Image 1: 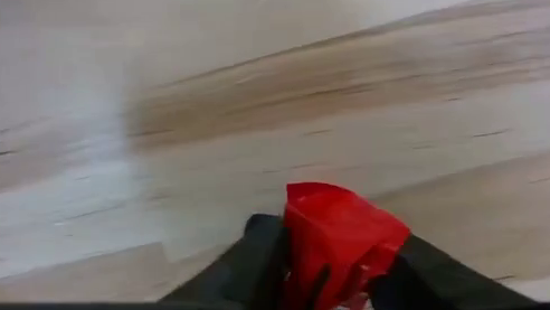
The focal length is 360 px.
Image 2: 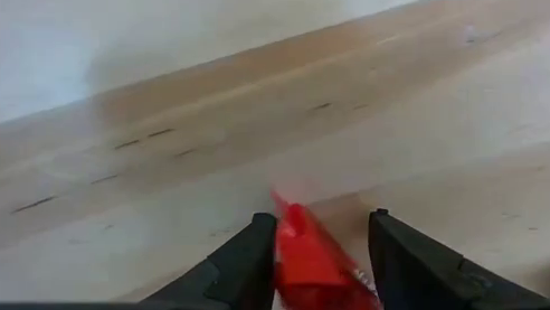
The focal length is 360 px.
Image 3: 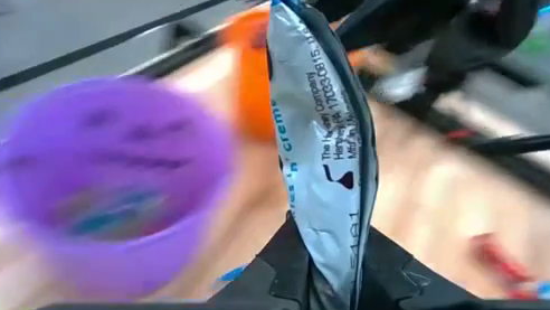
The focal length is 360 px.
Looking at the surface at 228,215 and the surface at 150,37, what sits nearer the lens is the surface at 228,215.
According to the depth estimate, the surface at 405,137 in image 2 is 10 cm from the camera.
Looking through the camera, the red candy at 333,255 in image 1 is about 8 cm away.
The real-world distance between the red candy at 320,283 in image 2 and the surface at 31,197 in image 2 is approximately 9 cm.
